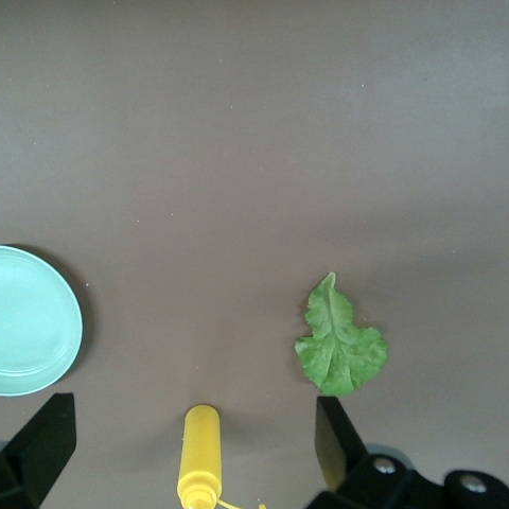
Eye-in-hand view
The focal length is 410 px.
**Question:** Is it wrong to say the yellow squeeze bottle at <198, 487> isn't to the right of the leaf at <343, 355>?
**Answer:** No

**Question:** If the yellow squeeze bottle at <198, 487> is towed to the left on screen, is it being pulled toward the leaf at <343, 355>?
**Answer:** No

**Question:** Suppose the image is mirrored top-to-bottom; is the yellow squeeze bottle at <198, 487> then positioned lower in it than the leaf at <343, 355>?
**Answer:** No

